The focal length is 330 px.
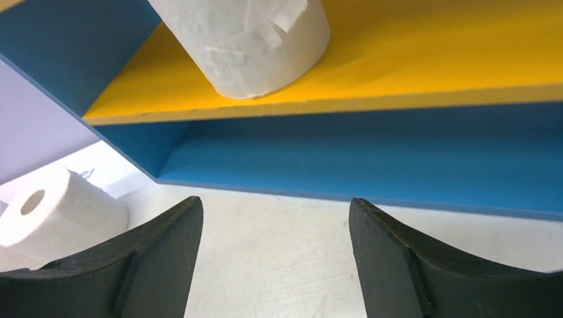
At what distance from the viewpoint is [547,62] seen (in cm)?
16.4

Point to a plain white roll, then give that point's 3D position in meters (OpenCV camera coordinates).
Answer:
(252,37), at (-0.019, -0.078, 0.209)

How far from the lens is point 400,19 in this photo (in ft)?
0.778

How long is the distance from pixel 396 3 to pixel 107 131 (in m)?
0.353

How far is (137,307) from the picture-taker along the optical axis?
8.1 cm

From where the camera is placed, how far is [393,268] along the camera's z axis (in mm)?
92

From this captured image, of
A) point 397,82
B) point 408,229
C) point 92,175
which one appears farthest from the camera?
point 92,175

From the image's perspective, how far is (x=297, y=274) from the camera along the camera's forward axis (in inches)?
12.02

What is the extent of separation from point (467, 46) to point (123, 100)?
1.082 ft

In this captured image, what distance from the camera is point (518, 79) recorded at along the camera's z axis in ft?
0.543

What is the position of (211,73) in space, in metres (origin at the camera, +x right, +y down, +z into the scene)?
(-0.053, -0.065, 0.247)

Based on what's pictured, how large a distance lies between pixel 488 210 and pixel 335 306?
0.148 meters

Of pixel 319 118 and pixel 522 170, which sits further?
pixel 319 118

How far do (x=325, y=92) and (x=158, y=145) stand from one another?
32.7cm

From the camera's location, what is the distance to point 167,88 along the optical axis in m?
0.329

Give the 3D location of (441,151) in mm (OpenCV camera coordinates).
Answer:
(152, -7, 308)

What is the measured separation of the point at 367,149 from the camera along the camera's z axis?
34.6 centimetres

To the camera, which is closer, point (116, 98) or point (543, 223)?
point (543, 223)
